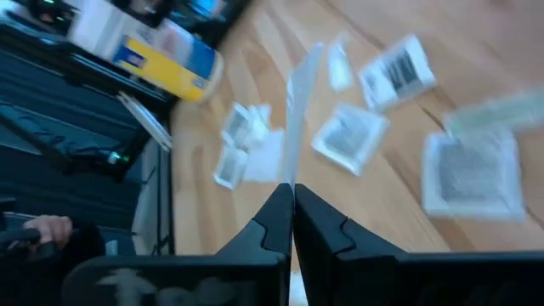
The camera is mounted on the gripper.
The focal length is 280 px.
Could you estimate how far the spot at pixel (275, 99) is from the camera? 34.9cm
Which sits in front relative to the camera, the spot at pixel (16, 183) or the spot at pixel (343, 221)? The spot at pixel (343, 221)
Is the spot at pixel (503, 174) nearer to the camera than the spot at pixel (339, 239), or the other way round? The spot at pixel (339, 239)
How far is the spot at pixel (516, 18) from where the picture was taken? 18.2cm
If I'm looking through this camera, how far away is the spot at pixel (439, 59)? 21.0cm
